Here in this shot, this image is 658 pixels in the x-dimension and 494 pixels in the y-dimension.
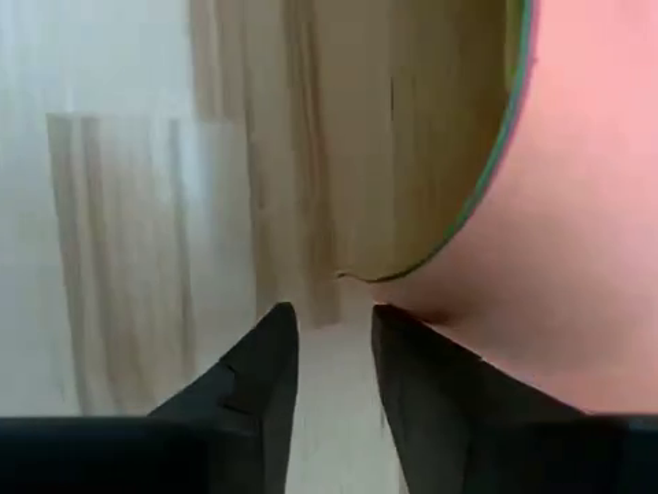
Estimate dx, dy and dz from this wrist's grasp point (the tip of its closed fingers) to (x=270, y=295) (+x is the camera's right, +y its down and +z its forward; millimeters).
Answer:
(-18, -6, 10)

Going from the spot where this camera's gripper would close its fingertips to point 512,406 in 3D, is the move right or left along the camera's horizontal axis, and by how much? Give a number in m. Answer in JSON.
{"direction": "right", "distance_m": 0.022}

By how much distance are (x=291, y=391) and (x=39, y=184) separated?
71 mm

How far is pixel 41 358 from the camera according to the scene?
9.7 centimetres

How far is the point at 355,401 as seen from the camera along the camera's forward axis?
5.49 inches

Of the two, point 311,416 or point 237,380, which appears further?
point 311,416

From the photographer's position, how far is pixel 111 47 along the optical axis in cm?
9.6

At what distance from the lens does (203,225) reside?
10.9 cm

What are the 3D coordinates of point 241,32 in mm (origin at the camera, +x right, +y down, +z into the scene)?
(-21, -52, 107)

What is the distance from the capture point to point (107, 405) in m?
0.10

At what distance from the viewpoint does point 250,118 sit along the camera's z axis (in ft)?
0.36

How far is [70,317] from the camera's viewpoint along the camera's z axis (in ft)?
0.33

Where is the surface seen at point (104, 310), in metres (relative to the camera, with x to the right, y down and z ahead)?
(-0.054, 0.015, 0.102)

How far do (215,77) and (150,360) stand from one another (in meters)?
0.07

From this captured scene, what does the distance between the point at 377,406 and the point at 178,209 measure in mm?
88

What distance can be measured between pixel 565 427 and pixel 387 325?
0.167 feet

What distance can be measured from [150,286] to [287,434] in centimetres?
5.1

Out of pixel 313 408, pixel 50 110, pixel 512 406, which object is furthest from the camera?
pixel 313 408

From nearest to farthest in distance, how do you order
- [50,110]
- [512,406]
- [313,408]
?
1. [512,406]
2. [50,110]
3. [313,408]

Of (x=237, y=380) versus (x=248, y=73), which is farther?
(x=248, y=73)

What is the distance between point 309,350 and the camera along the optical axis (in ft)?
0.42

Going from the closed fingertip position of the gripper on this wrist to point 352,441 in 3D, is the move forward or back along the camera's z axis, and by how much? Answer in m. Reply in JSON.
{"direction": "forward", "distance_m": 0.032}

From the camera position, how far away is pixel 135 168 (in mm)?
101

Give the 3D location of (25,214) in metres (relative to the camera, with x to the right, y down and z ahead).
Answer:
(-0.067, -0.007, 0.092)

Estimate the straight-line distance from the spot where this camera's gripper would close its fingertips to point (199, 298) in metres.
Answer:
0.04

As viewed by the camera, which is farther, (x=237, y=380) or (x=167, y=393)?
(x=167, y=393)

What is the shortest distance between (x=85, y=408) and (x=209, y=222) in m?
0.05
